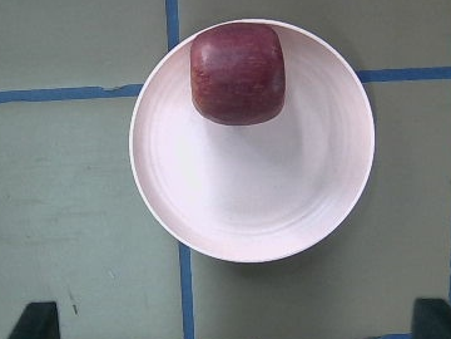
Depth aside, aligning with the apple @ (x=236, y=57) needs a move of 1 cm right and 7 cm up.
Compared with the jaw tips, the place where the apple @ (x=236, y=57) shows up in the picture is higher.
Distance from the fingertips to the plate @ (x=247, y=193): 34 cm.
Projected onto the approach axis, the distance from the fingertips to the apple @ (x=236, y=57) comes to 26 cm.
